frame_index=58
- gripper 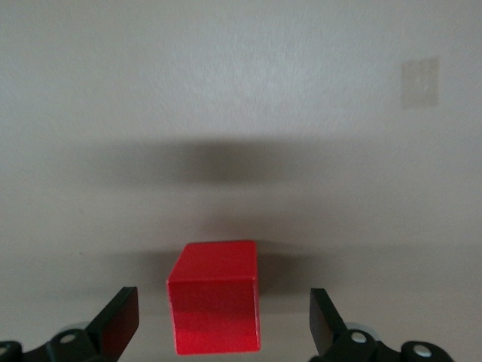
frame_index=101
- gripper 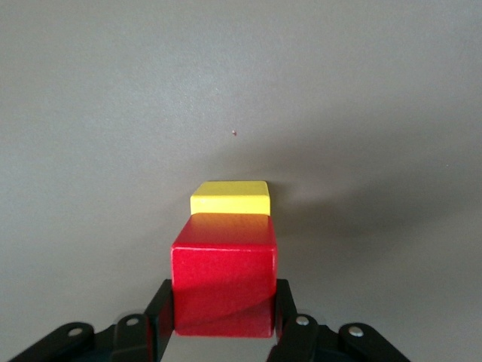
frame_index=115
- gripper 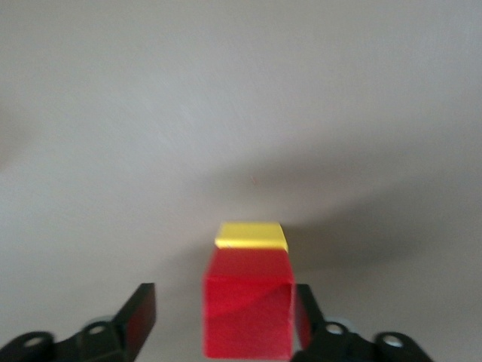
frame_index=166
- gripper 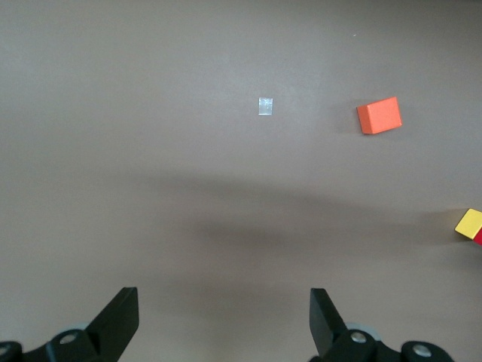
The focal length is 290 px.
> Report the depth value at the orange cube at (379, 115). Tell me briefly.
It's 18.9 inches away.
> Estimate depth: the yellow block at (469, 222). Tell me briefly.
It's roughly 21.2 inches from the lens.
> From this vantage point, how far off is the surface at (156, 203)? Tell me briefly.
Close to 22.4 inches.
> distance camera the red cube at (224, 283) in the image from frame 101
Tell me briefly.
It's about 5.5 inches away.
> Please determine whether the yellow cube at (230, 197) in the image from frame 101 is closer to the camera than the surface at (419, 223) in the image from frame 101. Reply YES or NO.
YES
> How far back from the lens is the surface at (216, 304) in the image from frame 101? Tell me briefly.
That's 5.6 inches.
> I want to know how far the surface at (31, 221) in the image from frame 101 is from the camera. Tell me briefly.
9.5 inches from the camera.
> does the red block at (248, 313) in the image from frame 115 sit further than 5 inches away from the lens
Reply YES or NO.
YES
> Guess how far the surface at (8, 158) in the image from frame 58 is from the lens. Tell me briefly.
I'd say 7.8 inches.
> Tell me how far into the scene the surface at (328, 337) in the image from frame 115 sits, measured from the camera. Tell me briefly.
It's about 4.1 inches away.
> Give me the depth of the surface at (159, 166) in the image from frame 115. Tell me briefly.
9.9 inches, roughly.
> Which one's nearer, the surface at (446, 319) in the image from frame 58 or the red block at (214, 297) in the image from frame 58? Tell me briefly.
The red block at (214, 297) in the image from frame 58 is closer.
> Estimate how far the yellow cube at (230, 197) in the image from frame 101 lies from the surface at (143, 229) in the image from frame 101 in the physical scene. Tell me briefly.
About 3.7 inches, straight-line.
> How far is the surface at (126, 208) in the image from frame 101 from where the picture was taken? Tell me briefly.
Roughly 9.3 inches from the viewpoint.
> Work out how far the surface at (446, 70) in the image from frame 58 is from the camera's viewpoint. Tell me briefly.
Estimated at 7.1 inches.
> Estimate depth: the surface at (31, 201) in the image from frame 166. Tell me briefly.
Depth: 22.8 inches.
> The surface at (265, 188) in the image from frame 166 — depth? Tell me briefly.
About 21.9 inches.
